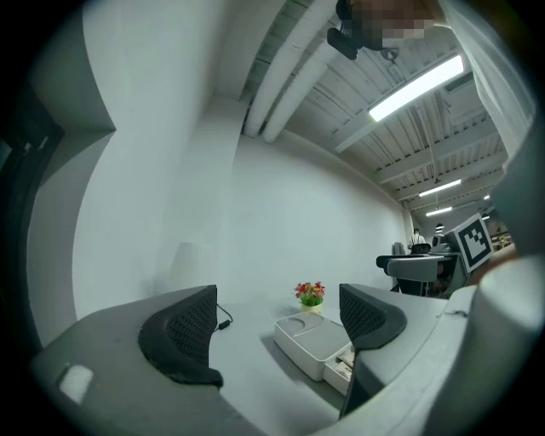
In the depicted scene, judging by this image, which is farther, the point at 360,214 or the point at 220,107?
the point at 360,214

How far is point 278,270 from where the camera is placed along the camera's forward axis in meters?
1.161

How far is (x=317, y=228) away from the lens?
147.5cm

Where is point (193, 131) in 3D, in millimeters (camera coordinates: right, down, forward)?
(-679, -727, 842)

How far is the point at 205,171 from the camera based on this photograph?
0.851 meters

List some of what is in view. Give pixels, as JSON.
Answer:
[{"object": "box", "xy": [315, 338]}]

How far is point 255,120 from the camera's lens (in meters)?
1.145

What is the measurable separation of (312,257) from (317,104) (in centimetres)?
202.9

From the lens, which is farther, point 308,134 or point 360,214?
point 360,214

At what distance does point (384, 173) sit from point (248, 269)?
11.442 ft

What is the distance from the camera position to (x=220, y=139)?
95.4cm

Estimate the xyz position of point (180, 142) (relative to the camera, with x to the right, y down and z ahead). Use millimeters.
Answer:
(-637, -514, 677)

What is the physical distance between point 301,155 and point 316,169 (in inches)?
11.34

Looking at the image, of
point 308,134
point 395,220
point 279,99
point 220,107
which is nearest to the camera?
point 220,107

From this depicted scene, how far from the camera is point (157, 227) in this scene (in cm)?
59.4

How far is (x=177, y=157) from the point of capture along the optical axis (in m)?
0.696

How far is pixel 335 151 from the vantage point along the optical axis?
6.176 feet

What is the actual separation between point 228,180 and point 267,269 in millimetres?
825
